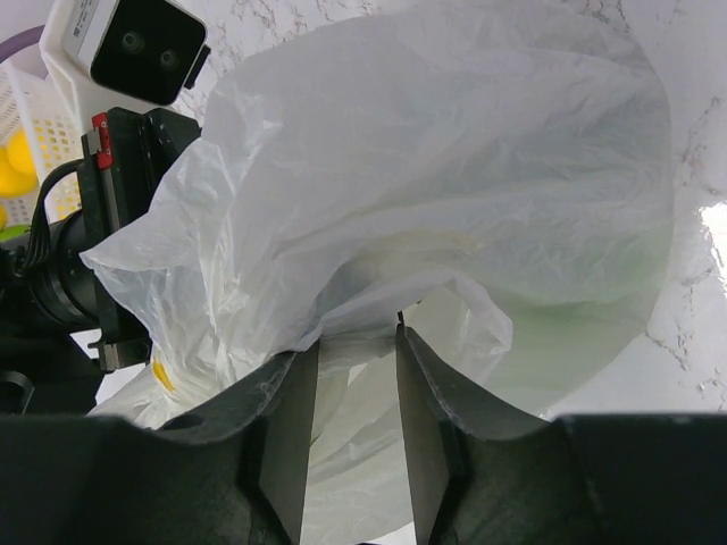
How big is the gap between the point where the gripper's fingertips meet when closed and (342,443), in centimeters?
3.8

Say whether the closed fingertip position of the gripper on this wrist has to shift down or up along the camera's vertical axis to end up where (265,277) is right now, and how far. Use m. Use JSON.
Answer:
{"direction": "up", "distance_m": 0.020}

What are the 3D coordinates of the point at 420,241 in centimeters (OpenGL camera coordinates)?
(2.1, 1.1, -15.6)

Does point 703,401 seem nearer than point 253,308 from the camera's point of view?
No

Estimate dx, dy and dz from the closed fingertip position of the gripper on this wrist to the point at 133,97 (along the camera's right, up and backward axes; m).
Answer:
(-0.096, 0.097, -0.040)

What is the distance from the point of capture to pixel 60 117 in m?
0.535

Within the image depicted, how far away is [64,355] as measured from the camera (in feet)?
0.770

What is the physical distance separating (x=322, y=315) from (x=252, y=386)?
0.142 feet

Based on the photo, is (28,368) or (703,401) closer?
(28,368)

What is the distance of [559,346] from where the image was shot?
0.281 metres

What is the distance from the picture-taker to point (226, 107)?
0.134 m

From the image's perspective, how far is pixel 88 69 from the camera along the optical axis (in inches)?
6.71

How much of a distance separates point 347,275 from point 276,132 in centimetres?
4.7

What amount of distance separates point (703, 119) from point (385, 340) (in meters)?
0.235

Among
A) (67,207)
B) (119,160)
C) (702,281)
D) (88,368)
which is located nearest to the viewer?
(119,160)

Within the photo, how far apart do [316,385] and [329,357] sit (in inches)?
0.41

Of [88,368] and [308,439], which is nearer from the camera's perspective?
[308,439]

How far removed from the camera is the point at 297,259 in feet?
0.423

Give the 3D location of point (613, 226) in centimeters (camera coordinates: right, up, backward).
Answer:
(14.0, 2.6, -24.4)

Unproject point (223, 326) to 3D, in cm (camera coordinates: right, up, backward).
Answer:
(-4.0, -1.5, -12.8)

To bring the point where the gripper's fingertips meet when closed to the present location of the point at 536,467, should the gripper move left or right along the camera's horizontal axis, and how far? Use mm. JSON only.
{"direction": "right", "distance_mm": 18}

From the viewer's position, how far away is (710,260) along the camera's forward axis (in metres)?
0.257

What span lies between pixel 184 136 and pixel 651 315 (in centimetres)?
28.6

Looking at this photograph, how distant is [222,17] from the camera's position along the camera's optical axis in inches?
17.14

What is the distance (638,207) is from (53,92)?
24.95 inches

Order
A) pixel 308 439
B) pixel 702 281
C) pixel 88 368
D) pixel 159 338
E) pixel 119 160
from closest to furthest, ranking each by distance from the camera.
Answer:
pixel 308 439 < pixel 159 338 < pixel 119 160 < pixel 88 368 < pixel 702 281

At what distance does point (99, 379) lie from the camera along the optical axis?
241 millimetres
